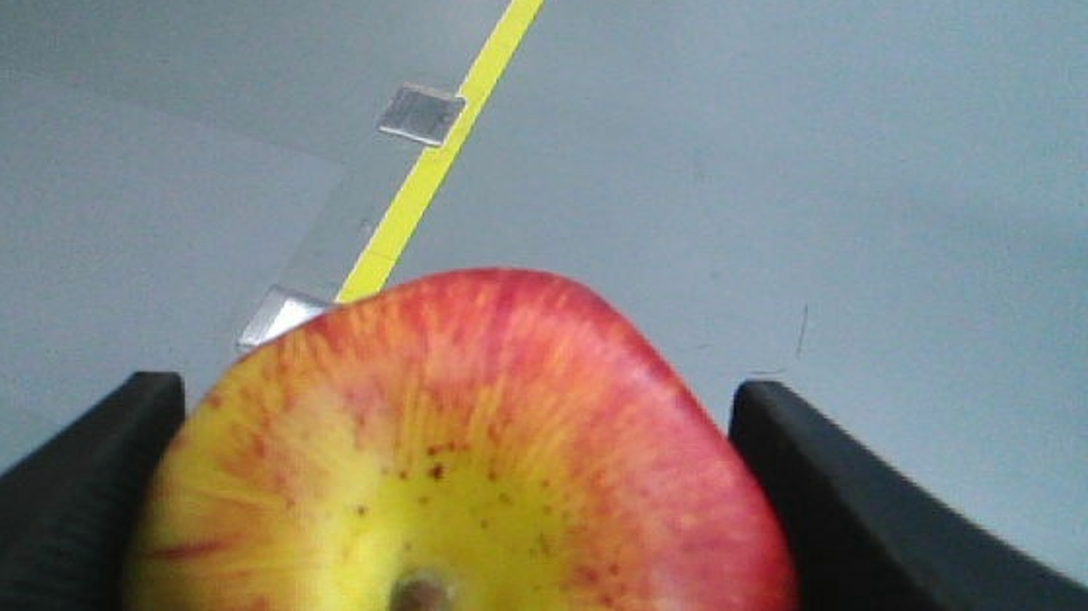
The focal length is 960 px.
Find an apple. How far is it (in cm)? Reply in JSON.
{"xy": [454, 495], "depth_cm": 10.3}
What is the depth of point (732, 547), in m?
0.10
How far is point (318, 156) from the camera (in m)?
1.56
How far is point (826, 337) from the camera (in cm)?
130.4
